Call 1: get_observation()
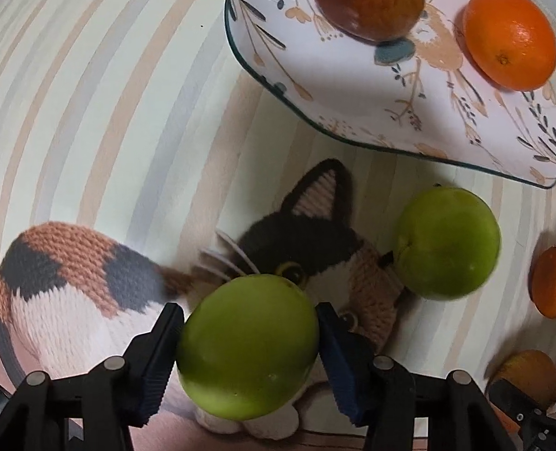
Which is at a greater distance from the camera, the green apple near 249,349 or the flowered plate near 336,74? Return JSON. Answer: {"value": "flowered plate"}
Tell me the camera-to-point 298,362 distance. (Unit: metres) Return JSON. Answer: {"value_m": 0.088}
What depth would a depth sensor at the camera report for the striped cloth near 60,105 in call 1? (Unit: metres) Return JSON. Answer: {"value_m": 0.126}
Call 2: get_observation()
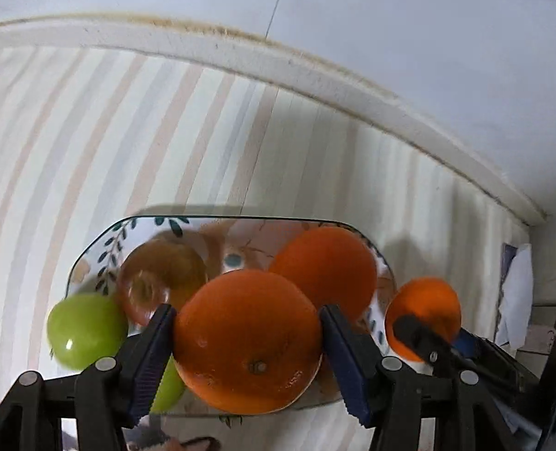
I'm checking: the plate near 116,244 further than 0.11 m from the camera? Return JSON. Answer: {"value": true}
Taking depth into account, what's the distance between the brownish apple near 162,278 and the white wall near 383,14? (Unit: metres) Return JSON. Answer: {"value_m": 0.248}
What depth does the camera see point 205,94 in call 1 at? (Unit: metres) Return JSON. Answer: {"value_m": 0.135}
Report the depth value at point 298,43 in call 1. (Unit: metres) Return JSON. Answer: {"value_m": 0.132}
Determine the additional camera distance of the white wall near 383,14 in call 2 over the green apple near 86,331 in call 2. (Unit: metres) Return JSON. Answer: {"value_m": 0.033}
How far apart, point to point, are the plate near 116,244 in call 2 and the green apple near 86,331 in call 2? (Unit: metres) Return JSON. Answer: {"value_m": 0.075}
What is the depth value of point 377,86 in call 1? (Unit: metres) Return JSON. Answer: {"value_m": 0.136}
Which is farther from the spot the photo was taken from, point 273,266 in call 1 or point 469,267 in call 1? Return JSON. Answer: {"value": "point 273,266 in call 1"}
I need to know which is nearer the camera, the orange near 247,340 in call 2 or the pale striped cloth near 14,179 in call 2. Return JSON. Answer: {"value": "orange"}
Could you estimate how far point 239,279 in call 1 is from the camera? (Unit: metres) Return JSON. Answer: {"value_m": 0.101}
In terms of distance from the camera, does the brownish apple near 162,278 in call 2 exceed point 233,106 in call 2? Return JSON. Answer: {"value": false}
